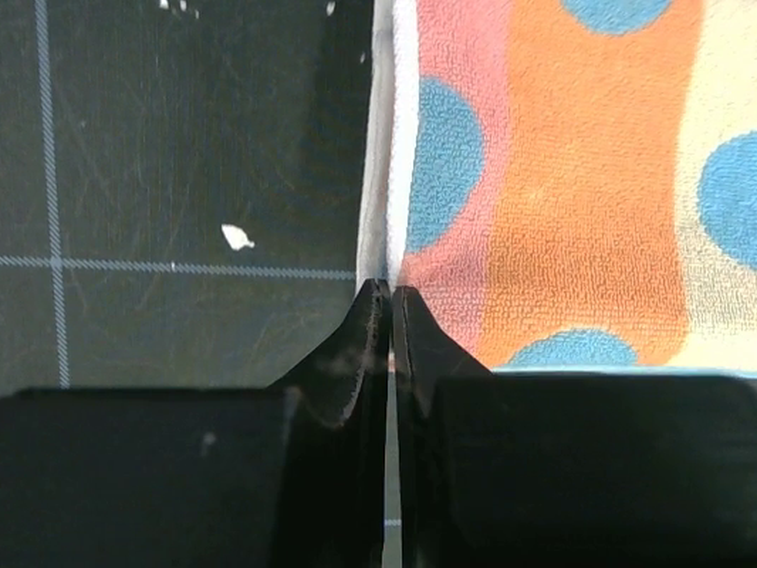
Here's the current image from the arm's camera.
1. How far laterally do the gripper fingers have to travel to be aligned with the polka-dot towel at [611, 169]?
6.6 cm right
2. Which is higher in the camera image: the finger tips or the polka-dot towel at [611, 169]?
the polka-dot towel at [611, 169]
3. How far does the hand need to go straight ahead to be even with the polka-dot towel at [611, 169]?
3.8 cm
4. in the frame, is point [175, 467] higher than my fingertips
no
